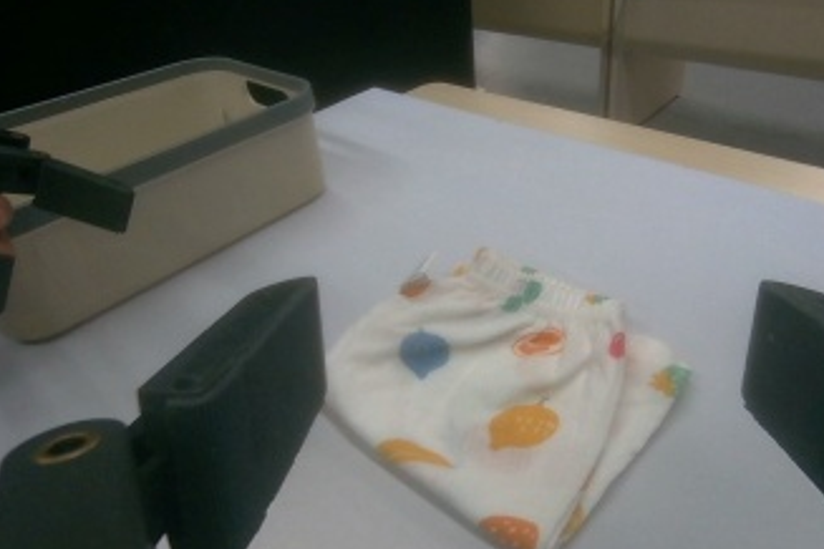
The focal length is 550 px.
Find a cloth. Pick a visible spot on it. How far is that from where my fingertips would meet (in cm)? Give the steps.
Where the fingertips would meet: pixel (526, 301), depth ≈ 11.2 cm
Cloth: pixel (500, 391), depth ≈ 27.5 cm
Forward = object depth − fingertip depth = 27.5 − 11.2 = 16.3 cm
Right of the fingertips ≈ 0.0 cm
Down from the fingertips ≈ 5.5 cm
Straight-line distance = √(forward² + right² + down²) = √(16.3² + 0.0² + 5.5²) = 17.2 cm
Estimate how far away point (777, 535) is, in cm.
22.0
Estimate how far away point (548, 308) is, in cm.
30.9
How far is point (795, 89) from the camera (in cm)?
221.7
